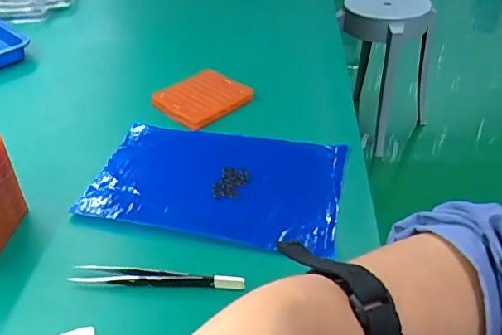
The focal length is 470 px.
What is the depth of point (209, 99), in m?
0.561
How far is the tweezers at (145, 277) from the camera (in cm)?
34.5
